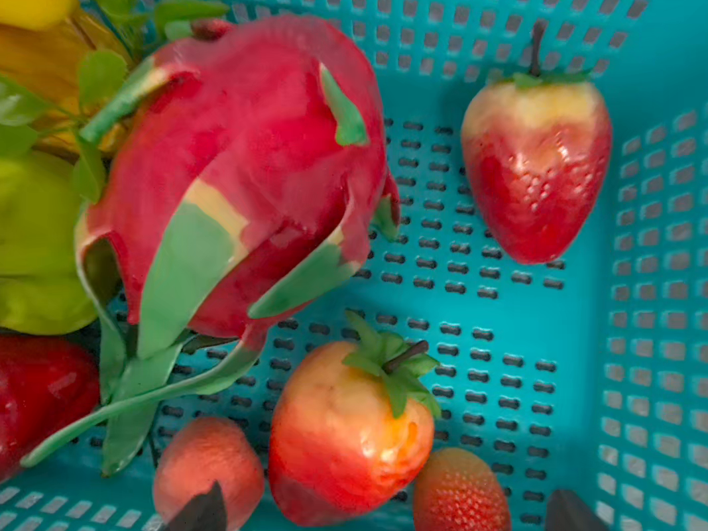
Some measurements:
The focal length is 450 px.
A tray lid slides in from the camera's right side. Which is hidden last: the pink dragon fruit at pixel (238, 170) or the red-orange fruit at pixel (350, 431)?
the pink dragon fruit
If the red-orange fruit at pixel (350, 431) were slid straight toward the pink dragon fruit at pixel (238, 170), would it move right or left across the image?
left
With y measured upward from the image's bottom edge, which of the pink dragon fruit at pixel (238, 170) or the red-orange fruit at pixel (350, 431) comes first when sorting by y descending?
the pink dragon fruit
